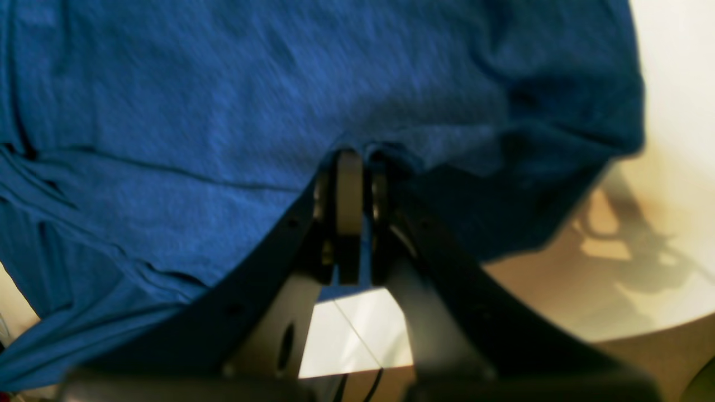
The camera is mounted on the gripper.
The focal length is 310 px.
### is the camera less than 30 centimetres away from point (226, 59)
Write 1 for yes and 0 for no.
1

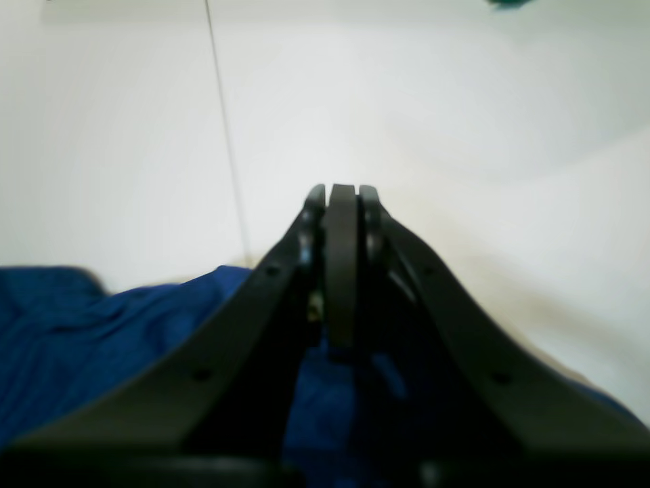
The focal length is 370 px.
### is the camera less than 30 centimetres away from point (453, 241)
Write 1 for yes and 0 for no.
1

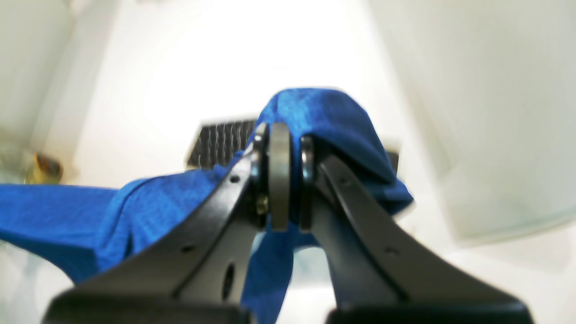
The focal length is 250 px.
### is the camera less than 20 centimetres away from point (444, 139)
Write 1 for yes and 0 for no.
0

